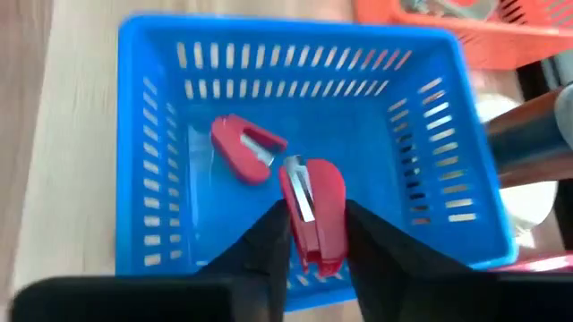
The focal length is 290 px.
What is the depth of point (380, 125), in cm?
18.3
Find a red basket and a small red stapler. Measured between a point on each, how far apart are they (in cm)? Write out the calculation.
Red basket: pixel (525, 34), depth: about 15.8 cm
Small red stapler: pixel (245, 143), depth: about 14.7 cm
Offset across the image: about 16.5 cm
Depth offset = 15.8 - 14.7 = 1.1 cm
Distance = sqrt(offset across the image^2 + depth offset^2) = sqrt(16.5^2 + 1.1^2) = 16.5 cm
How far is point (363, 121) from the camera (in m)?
0.181
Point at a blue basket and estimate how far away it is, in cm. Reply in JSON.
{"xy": [354, 88], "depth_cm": 17.2}
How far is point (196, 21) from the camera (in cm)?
11.4
